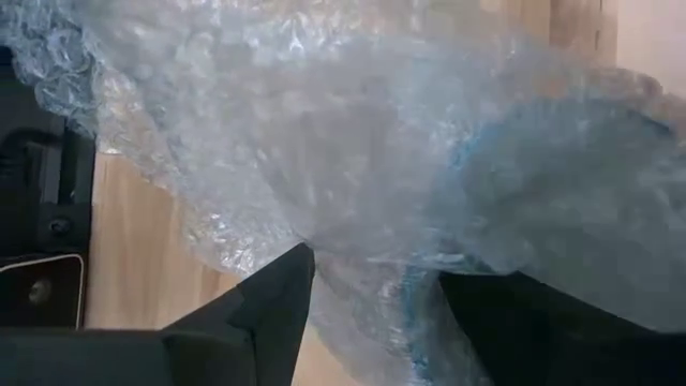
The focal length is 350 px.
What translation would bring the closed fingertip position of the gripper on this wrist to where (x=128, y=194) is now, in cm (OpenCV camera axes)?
(-11.4, -1.8, 5.7)

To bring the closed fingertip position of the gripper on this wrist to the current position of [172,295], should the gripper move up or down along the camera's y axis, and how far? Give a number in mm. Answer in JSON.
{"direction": "down", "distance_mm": 30}

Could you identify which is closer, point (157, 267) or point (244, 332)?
point (244, 332)

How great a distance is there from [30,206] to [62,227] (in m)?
0.015

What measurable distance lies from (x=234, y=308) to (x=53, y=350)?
31 millimetres

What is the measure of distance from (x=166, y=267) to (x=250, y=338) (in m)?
0.133

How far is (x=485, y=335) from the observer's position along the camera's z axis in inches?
3.18

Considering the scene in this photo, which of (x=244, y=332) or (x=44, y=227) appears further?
(x=44, y=227)

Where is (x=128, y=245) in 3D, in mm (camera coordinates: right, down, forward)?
(-103, 24, 166)

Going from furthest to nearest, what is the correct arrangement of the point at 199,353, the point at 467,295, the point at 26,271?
the point at 26,271
the point at 467,295
the point at 199,353

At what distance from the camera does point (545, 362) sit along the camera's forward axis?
0.061 metres

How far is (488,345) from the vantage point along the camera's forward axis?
79 mm

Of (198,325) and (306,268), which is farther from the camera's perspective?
(306,268)

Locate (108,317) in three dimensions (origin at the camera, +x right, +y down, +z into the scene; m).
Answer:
(-0.111, 0.059, 0.163)

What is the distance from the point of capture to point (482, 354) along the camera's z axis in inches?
3.24

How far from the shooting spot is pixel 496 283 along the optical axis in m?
0.076

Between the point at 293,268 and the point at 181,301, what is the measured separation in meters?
0.110

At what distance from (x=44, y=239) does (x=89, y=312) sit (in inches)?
1.74

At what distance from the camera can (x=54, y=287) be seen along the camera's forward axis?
137mm

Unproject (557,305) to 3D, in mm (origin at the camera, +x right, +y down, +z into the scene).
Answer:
(41, 21, 65)

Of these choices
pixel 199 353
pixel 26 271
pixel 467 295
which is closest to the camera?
pixel 199 353

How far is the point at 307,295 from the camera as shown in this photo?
93 millimetres

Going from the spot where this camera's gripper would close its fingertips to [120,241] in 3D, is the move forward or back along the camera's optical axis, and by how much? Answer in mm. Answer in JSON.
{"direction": "forward", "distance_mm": 56}

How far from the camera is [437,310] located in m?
0.098

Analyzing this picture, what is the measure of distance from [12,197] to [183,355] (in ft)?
0.480

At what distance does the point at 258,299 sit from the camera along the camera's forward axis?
67 mm

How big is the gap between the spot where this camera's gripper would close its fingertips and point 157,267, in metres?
0.117
